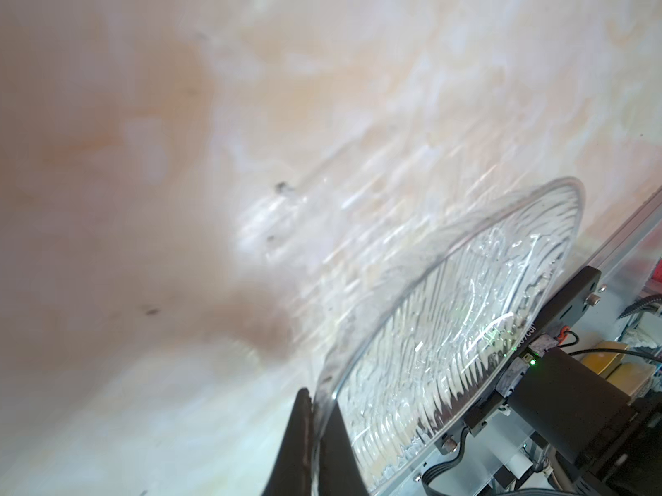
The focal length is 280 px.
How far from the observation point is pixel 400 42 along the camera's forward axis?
0.237 feet

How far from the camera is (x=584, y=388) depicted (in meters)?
0.21

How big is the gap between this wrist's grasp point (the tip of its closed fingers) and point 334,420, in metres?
0.02

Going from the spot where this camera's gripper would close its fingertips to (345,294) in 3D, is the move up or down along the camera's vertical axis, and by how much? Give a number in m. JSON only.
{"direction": "up", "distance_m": 0.033}

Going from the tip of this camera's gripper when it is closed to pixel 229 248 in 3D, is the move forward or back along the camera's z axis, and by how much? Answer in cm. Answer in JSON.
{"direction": "back", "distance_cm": 2.2}

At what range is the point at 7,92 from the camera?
0.04m

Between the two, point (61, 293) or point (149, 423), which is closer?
point (61, 293)

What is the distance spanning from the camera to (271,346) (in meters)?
0.10

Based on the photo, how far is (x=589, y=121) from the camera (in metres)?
0.14

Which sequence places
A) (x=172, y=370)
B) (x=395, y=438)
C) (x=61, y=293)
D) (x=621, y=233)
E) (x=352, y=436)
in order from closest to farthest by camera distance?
(x=61, y=293) → (x=172, y=370) → (x=352, y=436) → (x=395, y=438) → (x=621, y=233)

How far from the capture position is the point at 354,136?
0.254ft

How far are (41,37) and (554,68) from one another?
5.99 inches

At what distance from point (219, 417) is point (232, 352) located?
1.17 inches

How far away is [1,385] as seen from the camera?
0.193 ft

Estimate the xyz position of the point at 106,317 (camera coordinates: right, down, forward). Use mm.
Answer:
(-55, 16, 64)

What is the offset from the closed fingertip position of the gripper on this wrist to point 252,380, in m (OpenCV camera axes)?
(-0.023, -0.004, 0.007)

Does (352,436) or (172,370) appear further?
(352,436)

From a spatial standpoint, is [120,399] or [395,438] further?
[395,438]

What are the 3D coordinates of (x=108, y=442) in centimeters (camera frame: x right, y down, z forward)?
(-6.7, 5.5, 8.1)

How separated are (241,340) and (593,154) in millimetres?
203

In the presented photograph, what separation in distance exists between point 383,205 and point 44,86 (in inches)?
3.34

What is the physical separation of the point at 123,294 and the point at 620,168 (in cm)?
27.7

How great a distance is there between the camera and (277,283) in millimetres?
87

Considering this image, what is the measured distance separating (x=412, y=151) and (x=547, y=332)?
24.6cm

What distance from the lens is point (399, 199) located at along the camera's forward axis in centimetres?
9.8

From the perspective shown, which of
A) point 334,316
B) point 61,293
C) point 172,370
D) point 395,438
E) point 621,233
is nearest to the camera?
point 61,293

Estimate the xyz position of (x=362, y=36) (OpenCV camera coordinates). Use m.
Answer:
(0.007, -0.048, 0.066)
